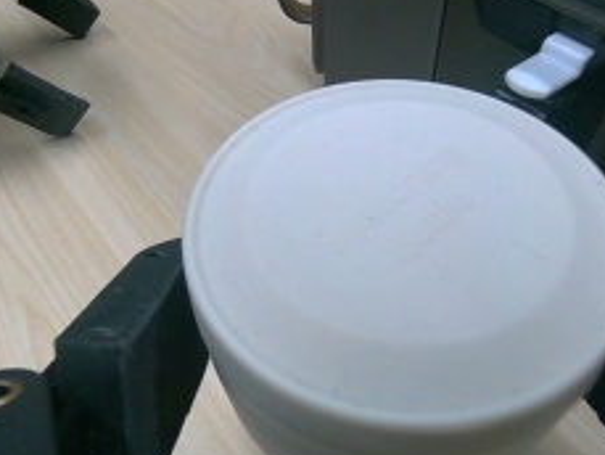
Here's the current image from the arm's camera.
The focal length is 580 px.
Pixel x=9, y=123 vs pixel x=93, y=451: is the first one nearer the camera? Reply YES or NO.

NO.

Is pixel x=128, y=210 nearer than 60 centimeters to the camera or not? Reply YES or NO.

YES.

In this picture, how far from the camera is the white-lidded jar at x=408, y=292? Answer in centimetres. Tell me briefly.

Close to 6.1 centimeters.

